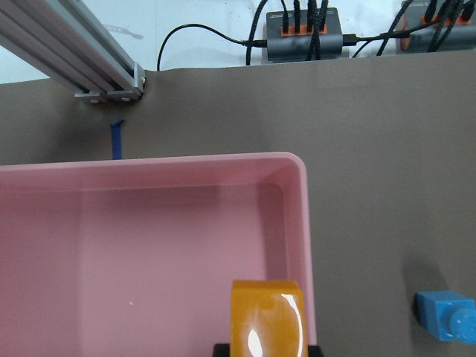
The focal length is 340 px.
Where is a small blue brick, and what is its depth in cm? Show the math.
Position in the image: (447, 312)
Edges: (446, 291), (446, 341)
Size in the image = 341 − 291 = 50 px
Physical size ≈ 4.4 cm
Depth = focal length × physical size / size in the image = 340 × 4.4 / 50 = 29.9 cm
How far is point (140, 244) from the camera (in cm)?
34.1
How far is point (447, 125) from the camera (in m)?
0.333
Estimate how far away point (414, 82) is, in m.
0.341
